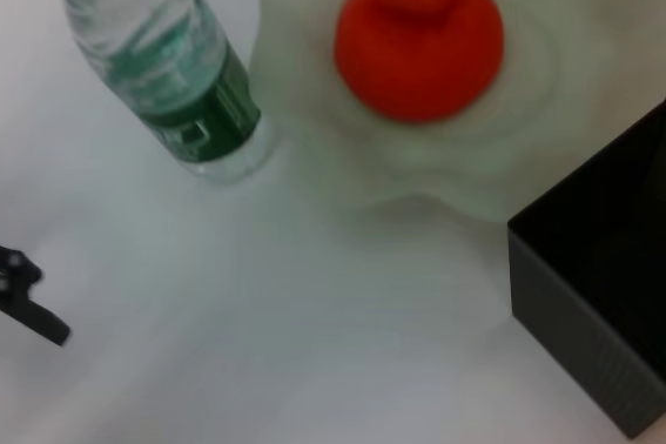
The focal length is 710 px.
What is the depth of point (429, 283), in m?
0.34
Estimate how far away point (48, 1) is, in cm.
50.1
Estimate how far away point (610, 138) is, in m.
0.34
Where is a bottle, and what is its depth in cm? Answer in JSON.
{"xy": [147, 32], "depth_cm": 29.5}
